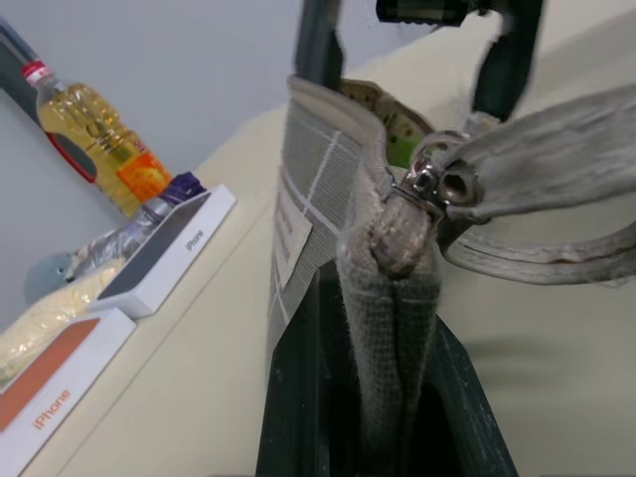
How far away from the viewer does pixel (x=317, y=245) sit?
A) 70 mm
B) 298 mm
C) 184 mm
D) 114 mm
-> D)
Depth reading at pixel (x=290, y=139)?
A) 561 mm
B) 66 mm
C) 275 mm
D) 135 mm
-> D)
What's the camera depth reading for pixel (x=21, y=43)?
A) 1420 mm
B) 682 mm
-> B)
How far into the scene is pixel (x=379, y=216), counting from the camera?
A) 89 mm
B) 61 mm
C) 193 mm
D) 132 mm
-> B)
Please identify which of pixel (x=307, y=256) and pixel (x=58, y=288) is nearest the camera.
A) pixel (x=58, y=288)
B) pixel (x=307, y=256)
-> B)
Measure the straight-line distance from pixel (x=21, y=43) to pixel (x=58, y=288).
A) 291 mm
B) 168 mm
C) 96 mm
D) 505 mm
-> D)
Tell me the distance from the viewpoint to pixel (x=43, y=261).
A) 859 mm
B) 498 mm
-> B)
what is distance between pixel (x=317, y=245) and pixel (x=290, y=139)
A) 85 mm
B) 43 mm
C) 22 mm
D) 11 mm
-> B)
